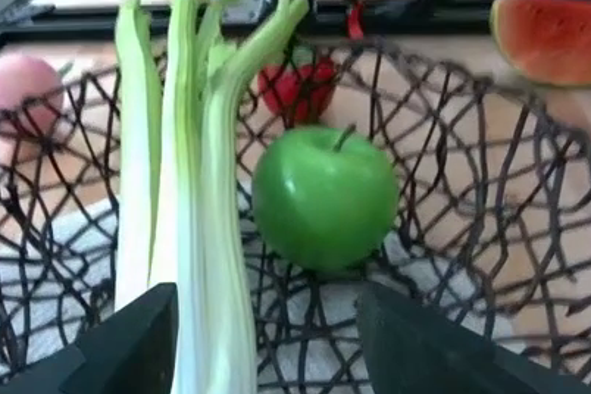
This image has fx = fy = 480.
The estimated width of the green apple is 7.6 cm.
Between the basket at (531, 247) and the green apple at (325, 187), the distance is 14.7 cm.
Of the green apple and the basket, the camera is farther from the basket.
